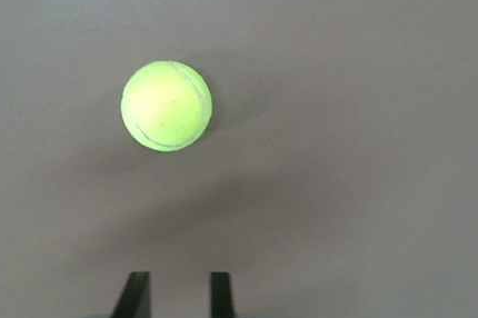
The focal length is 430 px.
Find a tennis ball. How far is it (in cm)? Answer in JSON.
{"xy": [166, 101], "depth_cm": 29.8}
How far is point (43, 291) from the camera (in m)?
0.378
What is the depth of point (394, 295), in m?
0.395
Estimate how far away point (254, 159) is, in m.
0.359
